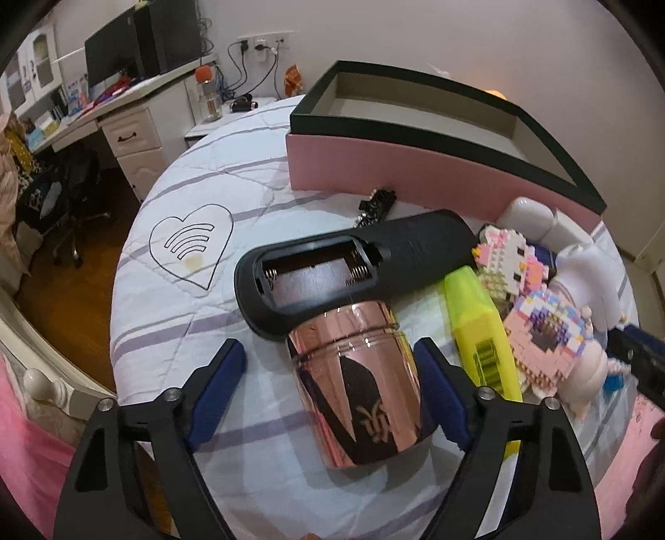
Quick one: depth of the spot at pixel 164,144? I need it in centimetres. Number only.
73.5
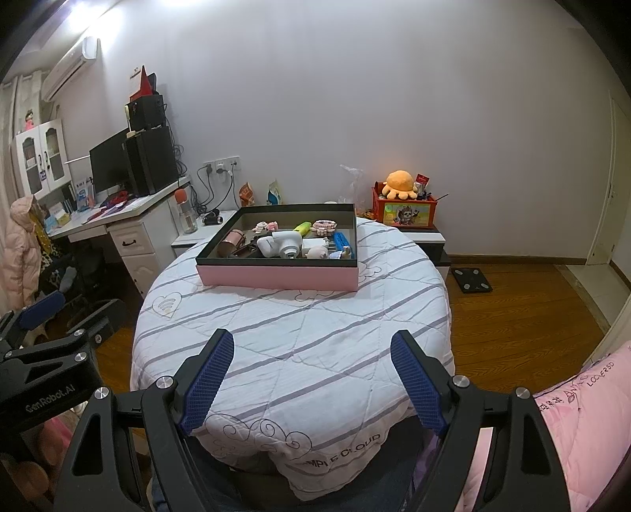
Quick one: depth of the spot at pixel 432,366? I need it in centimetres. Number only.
8.1
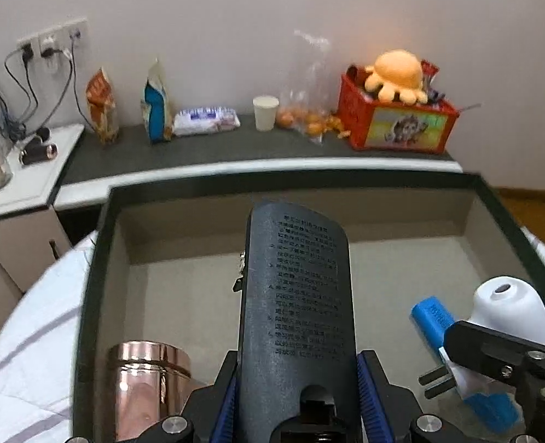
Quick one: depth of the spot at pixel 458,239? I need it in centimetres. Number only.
26.1
